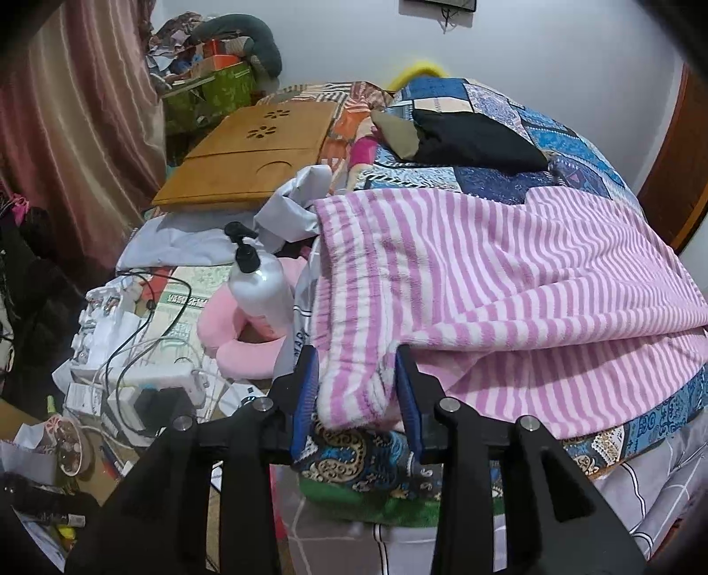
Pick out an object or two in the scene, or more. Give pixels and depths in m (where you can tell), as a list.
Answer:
- black cloth (478, 137): 0.382 m
- white pump bottle (259, 283): 0.281 m
- curtain (67, 133)
- pink neck pillow (239, 350): 0.324 m
- wooden lap tray (248, 155): 0.487 m

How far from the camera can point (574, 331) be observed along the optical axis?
0.387 ft

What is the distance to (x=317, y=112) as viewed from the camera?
0.64m

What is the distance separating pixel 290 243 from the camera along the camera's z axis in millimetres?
420

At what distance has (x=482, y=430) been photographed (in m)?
0.06

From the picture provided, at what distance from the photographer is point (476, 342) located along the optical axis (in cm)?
12.2

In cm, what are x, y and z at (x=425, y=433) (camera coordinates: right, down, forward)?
(2.0, 4.1, 6.5)

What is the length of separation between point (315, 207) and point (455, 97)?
27.46 inches

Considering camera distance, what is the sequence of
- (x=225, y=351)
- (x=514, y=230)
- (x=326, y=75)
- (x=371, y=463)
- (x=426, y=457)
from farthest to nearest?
(x=326, y=75), (x=225, y=351), (x=514, y=230), (x=371, y=463), (x=426, y=457)

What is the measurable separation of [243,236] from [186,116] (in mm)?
1425

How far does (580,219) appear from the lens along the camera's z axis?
23.6cm

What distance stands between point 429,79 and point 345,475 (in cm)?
104.5

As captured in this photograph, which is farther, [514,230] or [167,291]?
[167,291]

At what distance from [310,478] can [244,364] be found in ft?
0.71

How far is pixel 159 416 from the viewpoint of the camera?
0.23 metres

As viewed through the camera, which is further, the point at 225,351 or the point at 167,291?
the point at 167,291

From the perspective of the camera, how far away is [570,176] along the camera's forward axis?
0.34 m

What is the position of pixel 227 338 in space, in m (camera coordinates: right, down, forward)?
(-0.172, 0.071, 0.333)
